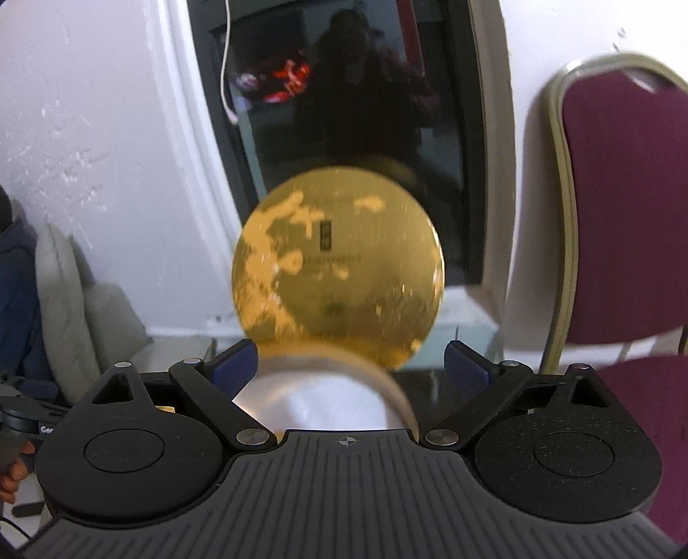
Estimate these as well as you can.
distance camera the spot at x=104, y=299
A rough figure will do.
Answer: 25 inches.
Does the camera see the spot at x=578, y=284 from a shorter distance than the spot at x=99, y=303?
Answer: Yes.
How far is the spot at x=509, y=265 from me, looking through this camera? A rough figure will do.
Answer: 20 inches.
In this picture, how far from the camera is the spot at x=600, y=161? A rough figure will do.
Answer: 12 inches.
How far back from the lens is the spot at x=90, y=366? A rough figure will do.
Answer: 21 inches.
